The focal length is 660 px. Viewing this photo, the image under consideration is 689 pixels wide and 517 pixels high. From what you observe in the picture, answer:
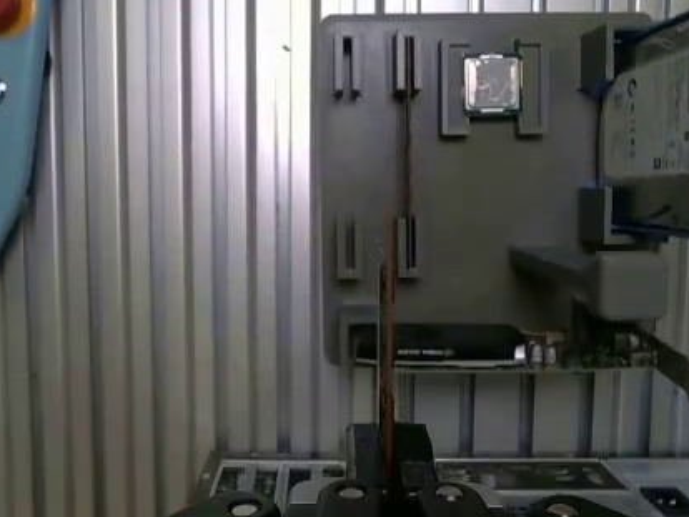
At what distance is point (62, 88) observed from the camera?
397 millimetres

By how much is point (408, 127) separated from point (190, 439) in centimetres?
24.1

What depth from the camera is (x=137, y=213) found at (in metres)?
0.41

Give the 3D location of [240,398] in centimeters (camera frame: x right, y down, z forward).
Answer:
(-6.7, 8.9, 42.1)

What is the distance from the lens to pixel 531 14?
0.40 m

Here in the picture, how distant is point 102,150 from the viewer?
40.1 centimetres

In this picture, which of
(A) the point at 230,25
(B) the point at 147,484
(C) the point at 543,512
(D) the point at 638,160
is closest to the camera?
(C) the point at 543,512

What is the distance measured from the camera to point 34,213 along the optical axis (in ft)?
1.32

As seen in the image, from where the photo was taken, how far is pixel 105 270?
0.41m

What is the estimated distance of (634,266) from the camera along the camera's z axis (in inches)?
10.93

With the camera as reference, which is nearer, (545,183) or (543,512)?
(543,512)

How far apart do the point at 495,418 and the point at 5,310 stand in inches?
12.65

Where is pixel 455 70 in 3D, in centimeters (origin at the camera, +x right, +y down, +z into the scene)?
(6.6, -11.2, 39.2)

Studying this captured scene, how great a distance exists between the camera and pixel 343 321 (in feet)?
1.28

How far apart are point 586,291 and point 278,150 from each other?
20.4 cm

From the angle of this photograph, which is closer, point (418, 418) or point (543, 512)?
point (543, 512)

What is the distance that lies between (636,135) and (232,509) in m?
0.32

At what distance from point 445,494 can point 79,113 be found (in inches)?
14.06

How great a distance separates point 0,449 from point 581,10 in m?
0.46

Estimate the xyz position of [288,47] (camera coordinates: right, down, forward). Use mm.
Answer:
(-34, -130, 402)

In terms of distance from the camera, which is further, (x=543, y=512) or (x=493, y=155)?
(x=493, y=155)

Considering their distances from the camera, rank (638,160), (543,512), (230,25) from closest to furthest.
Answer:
(543,512) → (638,160) → (230,25)

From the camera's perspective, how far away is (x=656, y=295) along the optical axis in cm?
27.8
